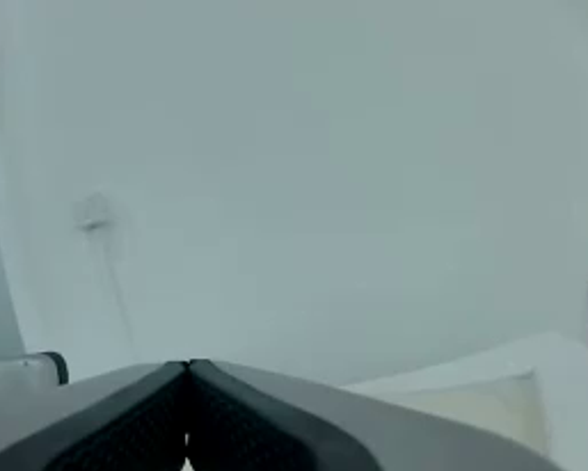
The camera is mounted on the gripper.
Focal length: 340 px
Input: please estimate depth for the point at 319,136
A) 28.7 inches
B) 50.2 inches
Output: A
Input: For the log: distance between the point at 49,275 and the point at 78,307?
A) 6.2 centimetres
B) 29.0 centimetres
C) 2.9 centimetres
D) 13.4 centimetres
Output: D
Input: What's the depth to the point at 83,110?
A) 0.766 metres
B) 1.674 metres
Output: A
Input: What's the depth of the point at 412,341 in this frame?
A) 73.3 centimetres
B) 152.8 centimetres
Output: A
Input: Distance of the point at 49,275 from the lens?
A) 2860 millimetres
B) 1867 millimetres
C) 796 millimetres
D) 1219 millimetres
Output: C
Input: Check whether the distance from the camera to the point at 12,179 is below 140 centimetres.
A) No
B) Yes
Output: B
